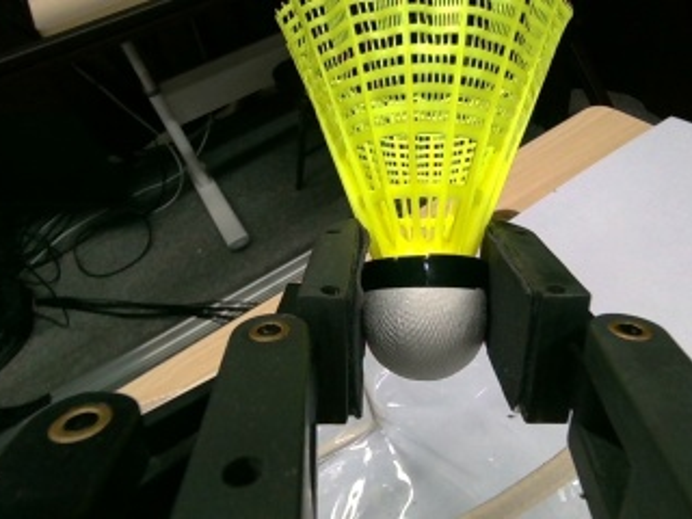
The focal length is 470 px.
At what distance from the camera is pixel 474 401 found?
351 millimetres

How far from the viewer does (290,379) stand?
0.06 m

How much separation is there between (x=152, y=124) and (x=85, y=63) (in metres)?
0.27

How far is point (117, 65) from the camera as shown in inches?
62.44

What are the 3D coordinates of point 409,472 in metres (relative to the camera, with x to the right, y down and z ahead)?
(0.046, 0.151, 0.329)

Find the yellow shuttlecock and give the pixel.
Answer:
(424,130)

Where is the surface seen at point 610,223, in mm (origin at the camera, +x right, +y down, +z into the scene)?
(256, -35, 430)

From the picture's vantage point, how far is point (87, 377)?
1313mm

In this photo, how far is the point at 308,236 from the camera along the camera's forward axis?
147.3 centimetres

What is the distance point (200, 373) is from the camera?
1.404 ft

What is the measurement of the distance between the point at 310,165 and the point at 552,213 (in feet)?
4.36

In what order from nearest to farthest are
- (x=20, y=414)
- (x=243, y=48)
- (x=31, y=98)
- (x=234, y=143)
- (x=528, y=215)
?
(x=528, y=215) → (x=20, y=414) → (x=31, y=98) → (x=243, y=48) → (x=234, y=143)

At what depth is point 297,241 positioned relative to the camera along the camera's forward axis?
147.5cm

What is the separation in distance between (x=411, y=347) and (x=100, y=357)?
1454 millimetres

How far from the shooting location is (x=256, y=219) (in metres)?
1.58

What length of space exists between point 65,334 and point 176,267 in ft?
1.15

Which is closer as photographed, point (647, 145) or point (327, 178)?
point (647, 145)

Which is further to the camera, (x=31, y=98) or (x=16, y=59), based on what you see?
(x=31, y=98)
